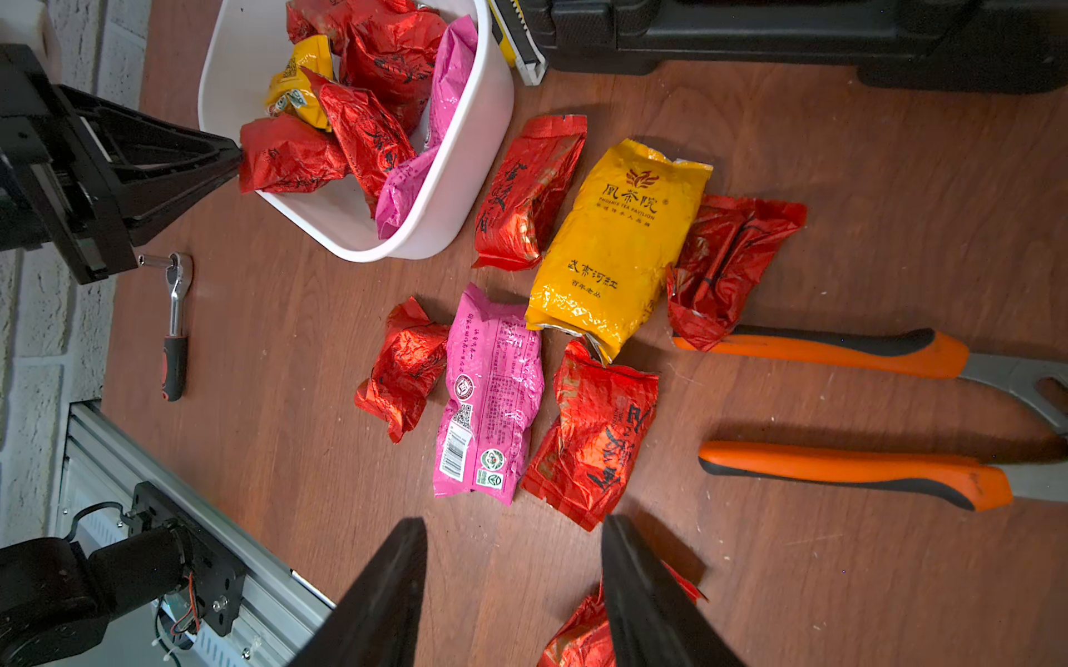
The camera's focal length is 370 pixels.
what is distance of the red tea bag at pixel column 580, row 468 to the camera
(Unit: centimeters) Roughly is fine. 21 centimetres
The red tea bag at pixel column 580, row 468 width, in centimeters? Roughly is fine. 5 centimetres
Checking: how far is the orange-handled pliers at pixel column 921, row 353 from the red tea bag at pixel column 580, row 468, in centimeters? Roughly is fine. 15 centimetres
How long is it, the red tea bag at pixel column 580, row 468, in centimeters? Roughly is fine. 8 centimetres
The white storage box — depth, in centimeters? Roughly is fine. 31 centimetres
